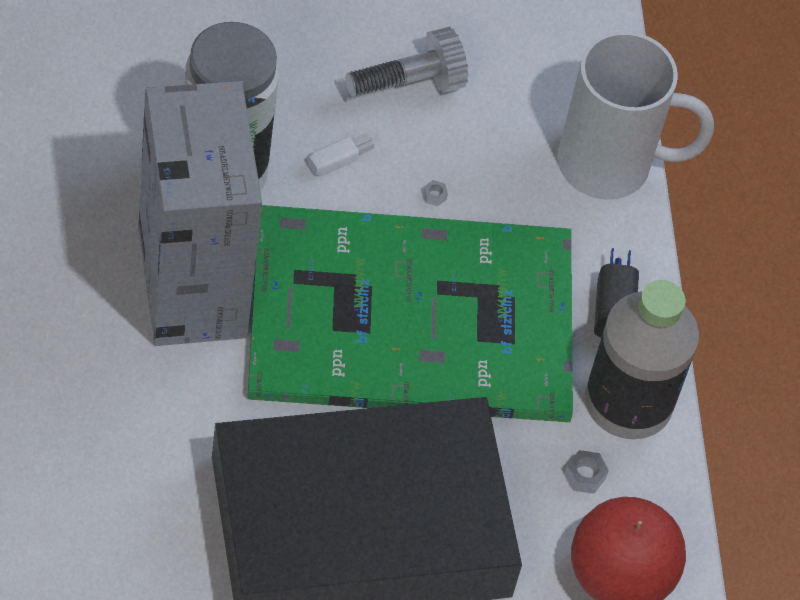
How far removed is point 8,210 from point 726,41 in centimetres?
128.2

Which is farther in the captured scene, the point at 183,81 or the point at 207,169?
the point at 183,81

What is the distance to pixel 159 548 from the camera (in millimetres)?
2019

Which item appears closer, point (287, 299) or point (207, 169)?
point (207, 169)

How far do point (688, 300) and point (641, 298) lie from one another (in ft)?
3.476

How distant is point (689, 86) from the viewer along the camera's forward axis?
3200mm

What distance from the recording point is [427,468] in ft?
6.611

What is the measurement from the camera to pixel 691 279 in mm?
3068

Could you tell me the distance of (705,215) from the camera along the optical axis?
3112 millimetres

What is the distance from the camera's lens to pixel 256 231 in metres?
1.994

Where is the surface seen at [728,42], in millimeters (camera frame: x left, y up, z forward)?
(-361, 283, 3237)

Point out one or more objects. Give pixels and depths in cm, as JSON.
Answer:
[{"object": "book", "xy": [411, 312], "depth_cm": 212.6}, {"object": "box", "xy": [367, 505], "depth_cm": 199.5}]

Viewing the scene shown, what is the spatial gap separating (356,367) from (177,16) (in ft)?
1.118

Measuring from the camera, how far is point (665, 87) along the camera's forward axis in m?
2.160

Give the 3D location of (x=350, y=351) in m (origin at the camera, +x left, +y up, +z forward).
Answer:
(0.035, -0.037, 2.103)

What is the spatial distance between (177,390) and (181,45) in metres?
0.303

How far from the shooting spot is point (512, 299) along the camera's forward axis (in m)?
2.140
